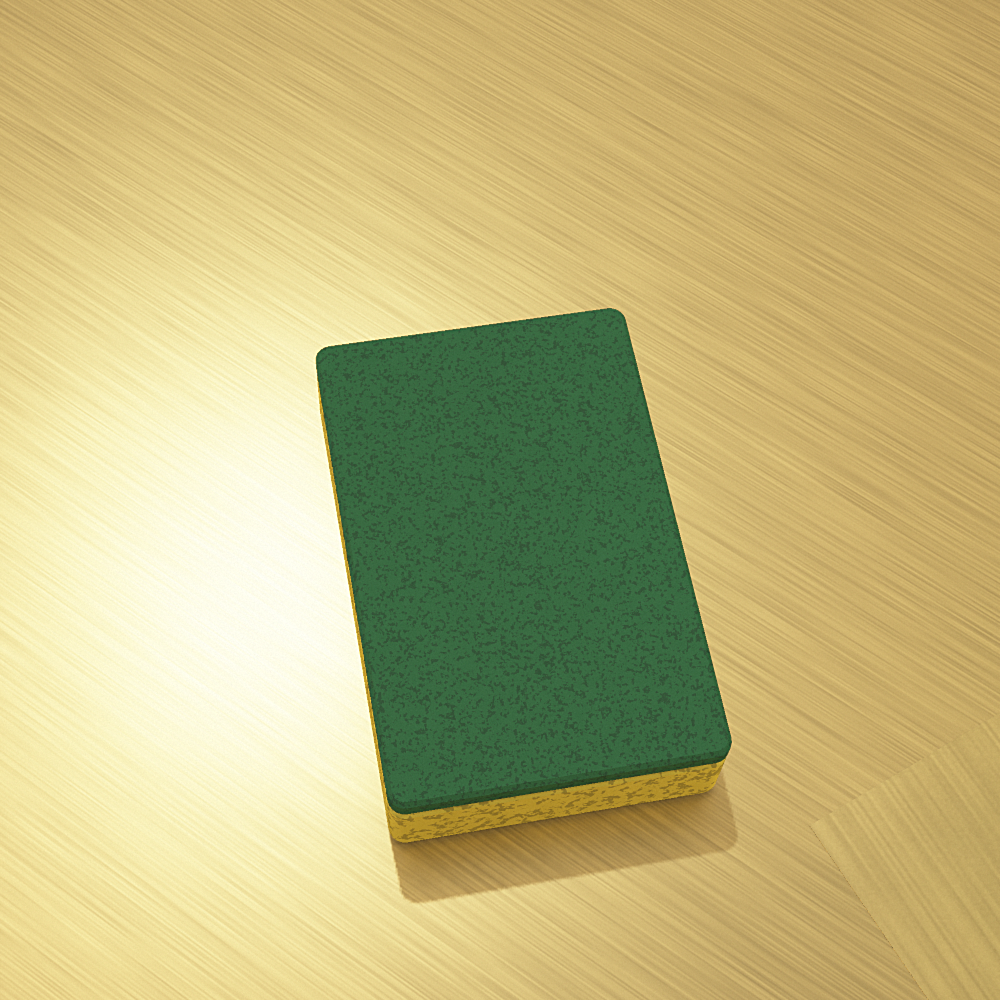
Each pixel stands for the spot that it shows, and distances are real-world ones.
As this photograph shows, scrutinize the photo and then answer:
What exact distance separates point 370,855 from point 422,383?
4.24 inches

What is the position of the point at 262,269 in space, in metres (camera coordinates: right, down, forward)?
(-0.060, -0.058, 0.486)

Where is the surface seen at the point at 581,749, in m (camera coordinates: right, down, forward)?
(0.017, 0.052, 0.403)

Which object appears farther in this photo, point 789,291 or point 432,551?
point 789,291

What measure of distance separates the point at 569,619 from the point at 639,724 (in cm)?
2.8

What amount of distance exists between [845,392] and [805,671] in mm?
76

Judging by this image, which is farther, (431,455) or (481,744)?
(431,455)

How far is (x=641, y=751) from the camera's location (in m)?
0.403

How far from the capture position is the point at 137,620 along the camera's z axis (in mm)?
441

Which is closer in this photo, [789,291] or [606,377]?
[606,377]

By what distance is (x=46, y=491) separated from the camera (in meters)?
0.455

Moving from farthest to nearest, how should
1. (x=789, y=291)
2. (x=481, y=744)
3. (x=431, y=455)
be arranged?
(x=789, y=291) > (x=431, y=455) > (x=481, y=744)

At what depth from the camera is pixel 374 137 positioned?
50.7cm

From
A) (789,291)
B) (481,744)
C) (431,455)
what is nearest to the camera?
(481,744)

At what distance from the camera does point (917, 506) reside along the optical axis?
463 mm

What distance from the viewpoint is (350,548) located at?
422 mm

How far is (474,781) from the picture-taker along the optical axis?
1.308 ft

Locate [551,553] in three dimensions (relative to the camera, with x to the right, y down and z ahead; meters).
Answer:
(0.011, 0.012, 0.424)

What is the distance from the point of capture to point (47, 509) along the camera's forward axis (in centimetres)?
45.3

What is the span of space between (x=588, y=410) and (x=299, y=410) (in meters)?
0.075

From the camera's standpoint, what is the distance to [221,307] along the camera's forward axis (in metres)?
0.481

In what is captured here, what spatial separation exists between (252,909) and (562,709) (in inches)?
3.13
